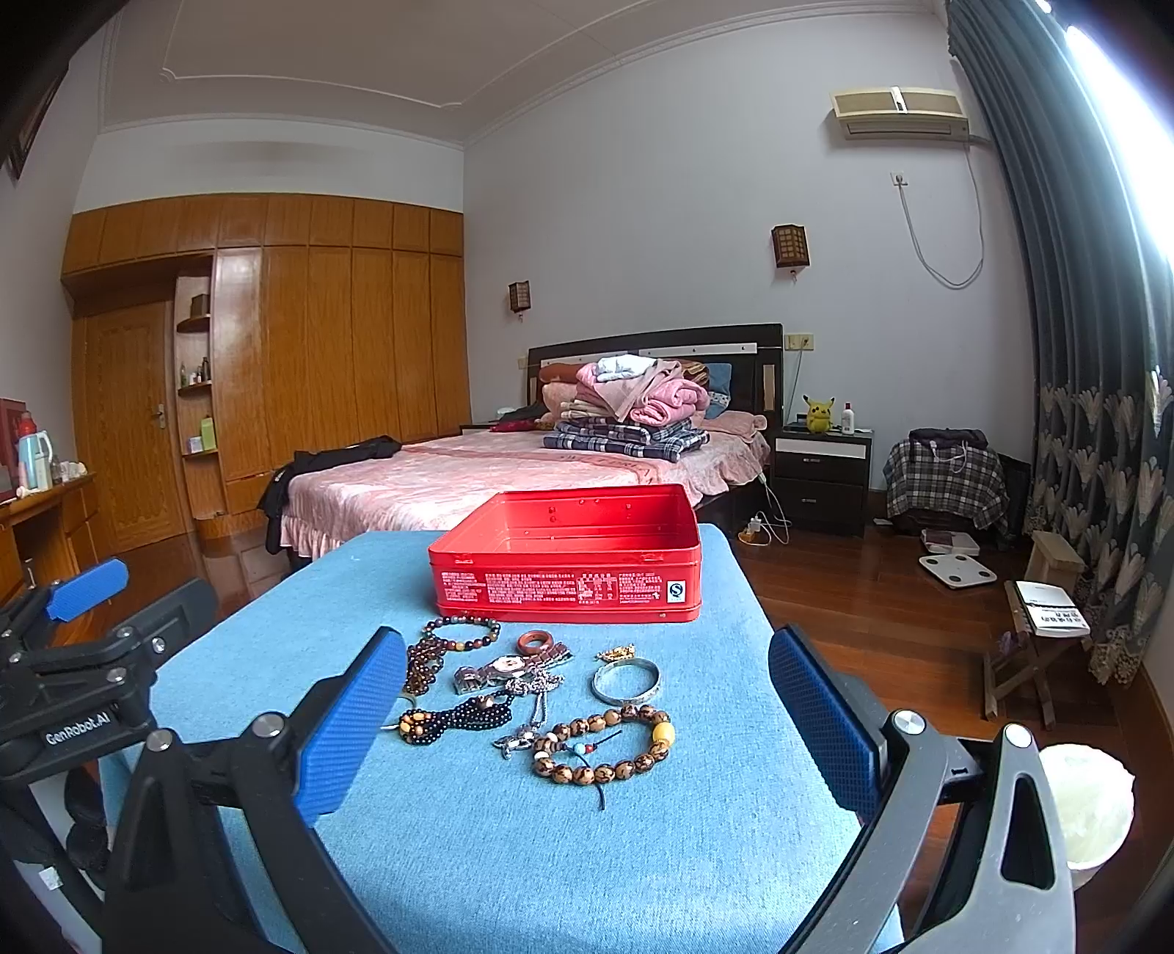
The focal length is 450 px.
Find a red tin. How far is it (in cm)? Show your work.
Position in the image: (569, 565)
Endpoints: (429, 558), (701, 552)
Span in the image = sqrt((701 - 429)**2 + (558 - 552)**2) = 272 px
Real span ~ 23.7 cm
Distance = focal length * real span / span in the image = 450 * 23.7 / 272 = 39.2 cm
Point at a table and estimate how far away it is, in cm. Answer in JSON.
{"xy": [513, 865], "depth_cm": 15.5}
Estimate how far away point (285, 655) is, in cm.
32.5
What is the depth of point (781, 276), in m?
2.135
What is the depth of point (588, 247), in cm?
287.9
